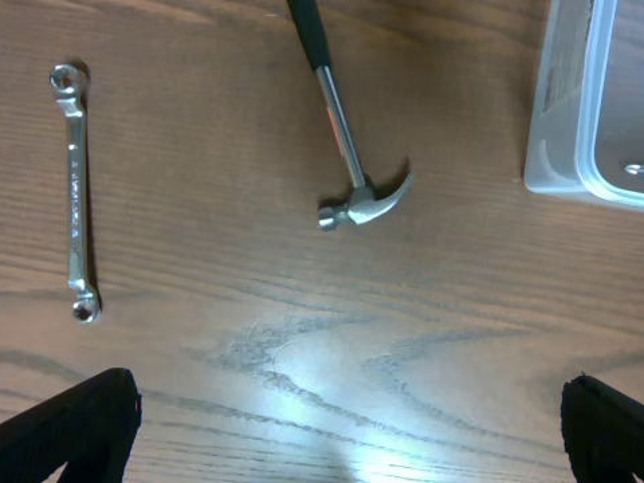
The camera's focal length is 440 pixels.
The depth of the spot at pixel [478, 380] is 284 mm.
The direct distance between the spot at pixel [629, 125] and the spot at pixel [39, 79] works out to 392 mm.
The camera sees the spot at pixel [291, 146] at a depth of 289 mm.
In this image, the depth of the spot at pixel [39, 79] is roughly 298 mm.
